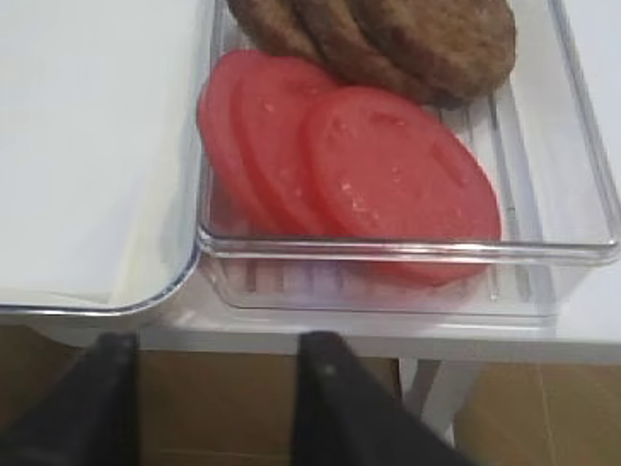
How far does the camera sit from the slice located at (394, 178)?
[1] 29.9 centimetres [2] 112.3 centimetres [3] 217.6 centimetres [4] 57.9 centimetres
Answer: [1]
How far do I need to slide sideways to line up with the slice located at (394, 178)?
[1] right 6.4 centimetres [2] left 6.4 centimetres
Answer: [1]
